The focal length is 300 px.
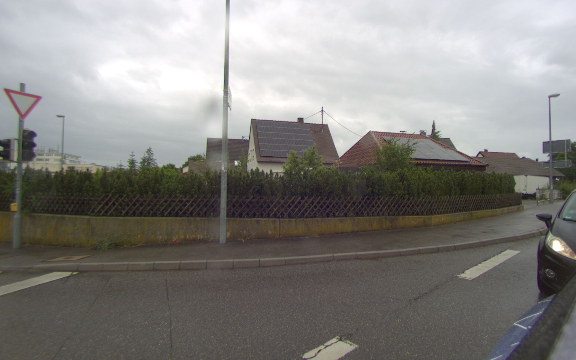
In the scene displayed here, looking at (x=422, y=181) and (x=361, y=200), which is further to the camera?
(x=422, y=181)

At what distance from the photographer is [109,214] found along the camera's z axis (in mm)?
7787

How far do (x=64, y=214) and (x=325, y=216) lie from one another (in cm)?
721

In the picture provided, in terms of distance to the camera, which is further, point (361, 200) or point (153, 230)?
point (361, 200)

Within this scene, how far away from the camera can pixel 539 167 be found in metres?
34.7

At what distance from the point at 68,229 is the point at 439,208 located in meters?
11.4

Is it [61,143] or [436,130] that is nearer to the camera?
[61,143]

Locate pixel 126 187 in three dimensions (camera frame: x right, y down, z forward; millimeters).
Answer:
(-4234, 278, 7990)

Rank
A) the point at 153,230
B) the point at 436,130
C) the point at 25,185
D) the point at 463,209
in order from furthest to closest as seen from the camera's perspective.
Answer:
the point at 436,130 → the point at 463,209 → the point at 25,185 → the point at 153,230

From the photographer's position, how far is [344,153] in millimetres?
24357

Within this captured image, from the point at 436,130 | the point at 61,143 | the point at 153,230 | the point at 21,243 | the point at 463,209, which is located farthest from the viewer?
the point at 436,130

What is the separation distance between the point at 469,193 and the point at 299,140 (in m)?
22.7

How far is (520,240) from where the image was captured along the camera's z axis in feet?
24.9

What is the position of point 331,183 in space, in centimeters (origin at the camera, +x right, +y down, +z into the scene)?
(138, 19, 861)

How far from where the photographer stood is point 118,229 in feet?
25.0

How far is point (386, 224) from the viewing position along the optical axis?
8781mm

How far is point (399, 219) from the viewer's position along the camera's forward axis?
891cm

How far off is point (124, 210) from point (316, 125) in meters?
29.6

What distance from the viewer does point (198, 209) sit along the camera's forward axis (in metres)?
7.85

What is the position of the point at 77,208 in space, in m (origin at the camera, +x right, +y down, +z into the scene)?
(-5.58, 0.83, 8.05)

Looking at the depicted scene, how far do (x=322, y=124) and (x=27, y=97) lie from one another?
99.6 ft

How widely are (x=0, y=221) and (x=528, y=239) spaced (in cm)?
1485

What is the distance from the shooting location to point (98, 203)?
7.87 m
